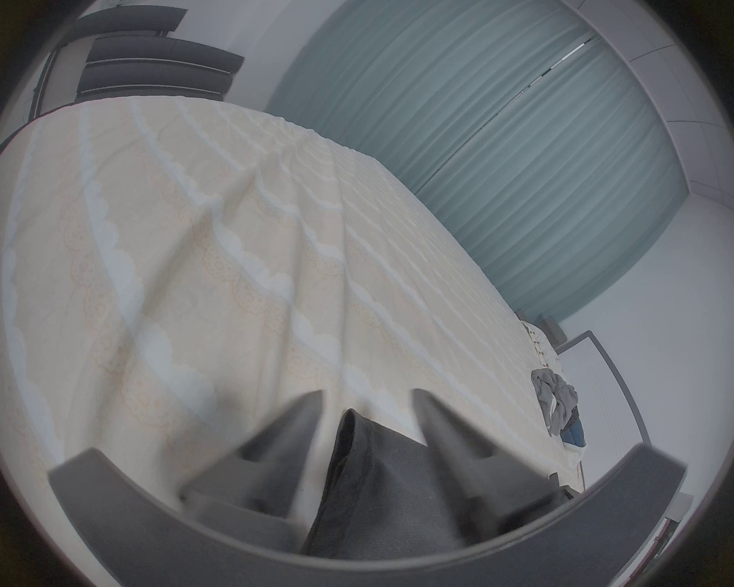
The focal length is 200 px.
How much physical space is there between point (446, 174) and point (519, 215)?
1.987ft

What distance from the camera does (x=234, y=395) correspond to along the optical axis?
3.00 inches

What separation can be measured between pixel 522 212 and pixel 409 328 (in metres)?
1.549

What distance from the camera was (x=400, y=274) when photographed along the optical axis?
0.261 metres

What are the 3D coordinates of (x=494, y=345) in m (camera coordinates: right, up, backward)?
(0.284, -0.114, -0.381)

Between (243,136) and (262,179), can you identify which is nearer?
(262,179)

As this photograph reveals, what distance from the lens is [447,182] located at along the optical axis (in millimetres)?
1225

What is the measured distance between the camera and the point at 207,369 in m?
0.074

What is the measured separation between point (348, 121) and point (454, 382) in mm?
1764

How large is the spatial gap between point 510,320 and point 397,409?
940mm

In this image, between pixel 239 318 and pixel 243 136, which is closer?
pixel 239 318

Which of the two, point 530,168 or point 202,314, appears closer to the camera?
point 202,314

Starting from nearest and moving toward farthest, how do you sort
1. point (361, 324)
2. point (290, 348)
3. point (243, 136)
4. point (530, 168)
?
1. point (290, 348)
2. point (361, 324)
3. point (243, 136)
4. point (530, 168)

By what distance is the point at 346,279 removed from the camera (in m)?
0.179

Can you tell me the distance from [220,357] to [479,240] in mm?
1613

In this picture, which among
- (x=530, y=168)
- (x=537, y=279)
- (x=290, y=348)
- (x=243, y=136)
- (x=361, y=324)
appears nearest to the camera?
(x=290, y=348)

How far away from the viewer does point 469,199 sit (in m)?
1.226

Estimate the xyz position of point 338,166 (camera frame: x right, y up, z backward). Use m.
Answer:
(-0.060, 0.286, -0.398)

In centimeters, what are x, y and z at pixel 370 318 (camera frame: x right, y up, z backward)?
(0.5, -2.1, -17.3)

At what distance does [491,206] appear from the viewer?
3.917ft

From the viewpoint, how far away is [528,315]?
4.714ft

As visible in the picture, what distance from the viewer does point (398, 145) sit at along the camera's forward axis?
1208 millimetres

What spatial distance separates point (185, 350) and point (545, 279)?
6.363 feet
